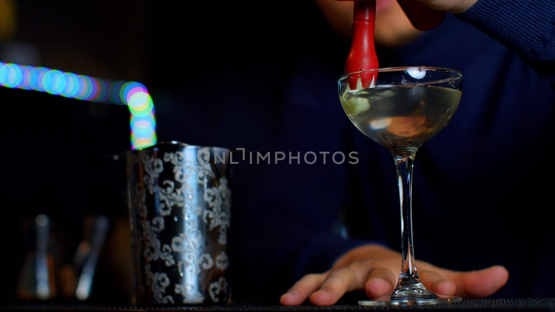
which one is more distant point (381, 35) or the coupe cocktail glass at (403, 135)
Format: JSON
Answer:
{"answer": "point (381, 35)"}
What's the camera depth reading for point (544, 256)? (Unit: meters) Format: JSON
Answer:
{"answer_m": 0.857}
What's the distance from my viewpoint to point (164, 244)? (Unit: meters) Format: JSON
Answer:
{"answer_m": 0.598}
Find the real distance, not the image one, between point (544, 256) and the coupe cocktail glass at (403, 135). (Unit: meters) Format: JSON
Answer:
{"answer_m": 0.367}
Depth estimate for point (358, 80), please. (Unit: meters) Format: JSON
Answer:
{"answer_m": 0.559}
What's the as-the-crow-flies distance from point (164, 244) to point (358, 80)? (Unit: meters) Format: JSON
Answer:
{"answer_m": 0.189}
